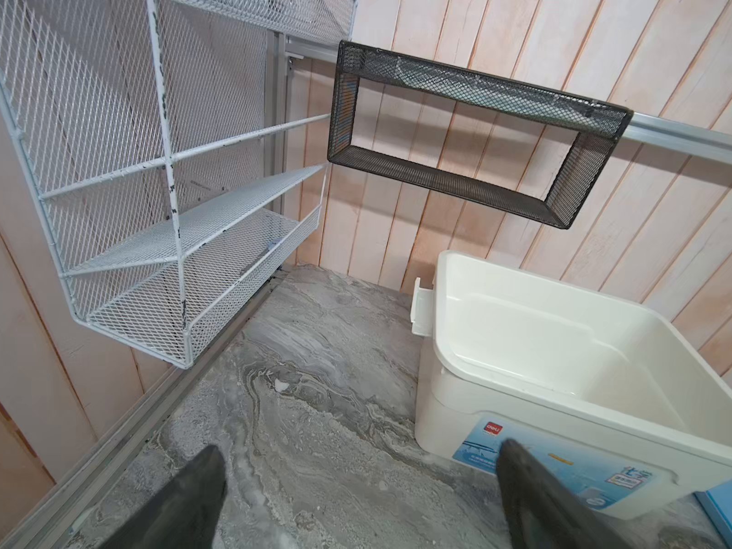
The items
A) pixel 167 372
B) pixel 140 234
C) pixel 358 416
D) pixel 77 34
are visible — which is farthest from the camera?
pixel 167 372

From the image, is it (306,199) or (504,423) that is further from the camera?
(306,199)

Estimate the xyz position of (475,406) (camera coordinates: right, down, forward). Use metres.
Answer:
(0.113, 0.128, 0.317)

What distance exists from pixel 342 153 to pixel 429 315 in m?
0.26

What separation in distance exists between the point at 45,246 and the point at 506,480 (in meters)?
0.37

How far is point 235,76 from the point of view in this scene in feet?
1.42

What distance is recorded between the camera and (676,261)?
0.53m

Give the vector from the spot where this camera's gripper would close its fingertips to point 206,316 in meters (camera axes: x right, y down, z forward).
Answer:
(-0.143, -0.017, 0.183)

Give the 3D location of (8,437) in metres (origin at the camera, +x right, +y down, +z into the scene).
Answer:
(-0.327, 0.139, 0.268)

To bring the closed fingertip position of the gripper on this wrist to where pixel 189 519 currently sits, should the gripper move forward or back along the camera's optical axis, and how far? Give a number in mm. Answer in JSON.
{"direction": "back", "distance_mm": 21}

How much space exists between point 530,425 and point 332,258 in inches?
18.46

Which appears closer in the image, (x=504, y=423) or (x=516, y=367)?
(x=504, y=423)

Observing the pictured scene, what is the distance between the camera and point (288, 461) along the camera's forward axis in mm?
352

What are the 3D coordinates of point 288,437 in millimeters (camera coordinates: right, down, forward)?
(-96, 189, 373)

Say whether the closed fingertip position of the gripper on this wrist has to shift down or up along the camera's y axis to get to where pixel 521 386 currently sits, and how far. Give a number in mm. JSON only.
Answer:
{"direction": "down", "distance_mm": 42}

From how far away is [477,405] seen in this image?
1.031 feet

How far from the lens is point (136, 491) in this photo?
301 millimetres

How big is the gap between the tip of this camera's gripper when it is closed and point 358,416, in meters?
0.35

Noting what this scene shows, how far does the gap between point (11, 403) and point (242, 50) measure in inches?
18.01

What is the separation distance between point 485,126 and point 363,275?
1.136 feet

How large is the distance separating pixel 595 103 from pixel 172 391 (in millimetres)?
607

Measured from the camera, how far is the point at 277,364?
45.5 centimetres

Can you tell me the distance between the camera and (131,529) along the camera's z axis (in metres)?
0.06

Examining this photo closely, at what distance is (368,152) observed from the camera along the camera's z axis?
0.49 m

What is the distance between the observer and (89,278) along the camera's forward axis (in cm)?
27.8

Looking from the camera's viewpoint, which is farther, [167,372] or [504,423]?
[167,372]

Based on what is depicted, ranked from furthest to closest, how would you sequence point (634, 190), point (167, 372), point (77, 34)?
point (634, 190), point (167, 372), point (77, 34)
